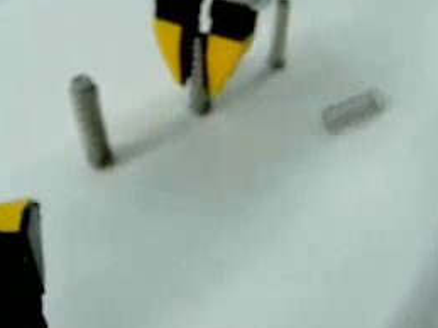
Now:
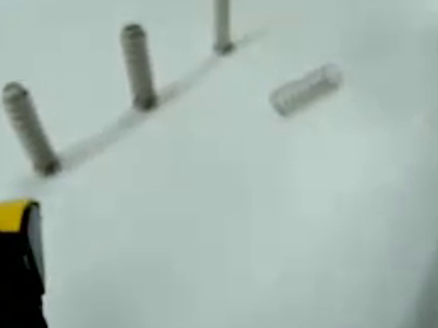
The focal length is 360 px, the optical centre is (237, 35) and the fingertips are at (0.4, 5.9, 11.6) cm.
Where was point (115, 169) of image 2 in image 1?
[171, 169]
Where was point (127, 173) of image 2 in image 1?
[182, 173]
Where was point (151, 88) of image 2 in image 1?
[207, 95]
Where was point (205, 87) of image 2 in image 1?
[259, 98]
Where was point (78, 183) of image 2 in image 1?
[130, 179]
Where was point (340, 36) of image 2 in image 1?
[390, 62]
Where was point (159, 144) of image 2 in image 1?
[212, 149]
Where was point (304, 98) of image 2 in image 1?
[353, 119]
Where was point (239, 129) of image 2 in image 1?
[291, 141]
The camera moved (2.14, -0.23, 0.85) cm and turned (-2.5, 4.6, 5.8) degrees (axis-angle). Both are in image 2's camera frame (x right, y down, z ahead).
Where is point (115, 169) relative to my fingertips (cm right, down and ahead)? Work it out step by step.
Match in image 1: (171, 169)
Lens distortion: too large to triangulate
Estimated depth ≈ 18.1 cm
Right of the camera ≈ -6.7 cm
Down from the camera ≈ 7.4 cm
Offset = (right, down, depth) − fingertips = (-6.7, 7.4, 18.1) − (0.4, 5.9, 11.6) = (-7.1, 1.5, 6.5) cm
Between the fingers? no
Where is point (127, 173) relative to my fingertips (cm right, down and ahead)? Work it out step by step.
Match in image 1: (182, 173)
Lens distortion: too large to triangulate
Estimated depth ≈ 18.0 cm
Right of the camera ≈ -6.0 cm
Down from the camera ≈ 7.5 cm
Offset = (right, down, depth) − fingertips = (-6.0, 7.5, 18.0) − (0.4, 5.9, 11.6) = (-6.4, 1.6, 6.4) cm
Between the fingers? no
